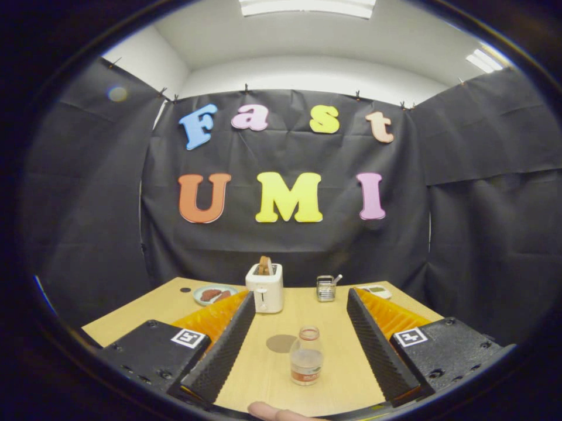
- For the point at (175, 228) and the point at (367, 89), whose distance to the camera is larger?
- The point at (367, 89)
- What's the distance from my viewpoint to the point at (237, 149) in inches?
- Approximately 40.0 inches
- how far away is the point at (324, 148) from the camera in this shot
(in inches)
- Approximately 40.3 inches
